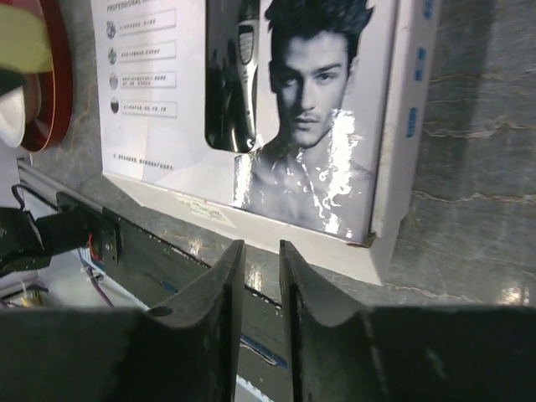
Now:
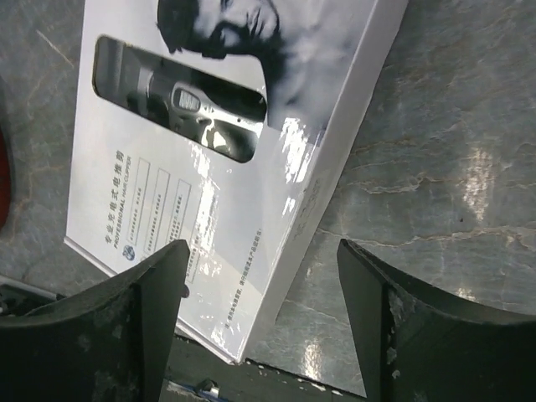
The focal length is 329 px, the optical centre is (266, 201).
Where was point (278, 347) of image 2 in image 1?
hidden
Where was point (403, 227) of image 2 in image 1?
[463, 180]
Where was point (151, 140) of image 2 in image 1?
[197, 45]
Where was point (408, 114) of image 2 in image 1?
[502, 39]
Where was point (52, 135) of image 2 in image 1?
hidden
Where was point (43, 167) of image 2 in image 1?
hidden
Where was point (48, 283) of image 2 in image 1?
[96, 196]
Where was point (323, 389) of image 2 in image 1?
hidden
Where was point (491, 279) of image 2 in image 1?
out of view
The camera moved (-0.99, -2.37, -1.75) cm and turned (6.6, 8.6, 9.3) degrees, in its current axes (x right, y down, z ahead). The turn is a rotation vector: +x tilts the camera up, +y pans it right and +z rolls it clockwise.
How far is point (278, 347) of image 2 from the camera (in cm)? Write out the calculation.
In image 1: hidden, so can't triangulate
Depth ≈ 30.2 cm
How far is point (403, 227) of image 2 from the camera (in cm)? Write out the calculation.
In image 1: (463, 180)
Lens distortion: small
Without the rotation = (463, 180) rotated by (-6.6, -8.6, -9.3) degrees = (398, 193)
Shift in y = 193 − 227 = -34 px
Pixels from centre = 193 − 201 = -8 px
Depth = (focal length × move down − pixels from centre × move ahead) / shift = (329 × (-2.37) − (-8) × (-1.75)) / (-34) = (-779.73 − 14) / (-34) = -793.73 / (-34) = 23.3 cm
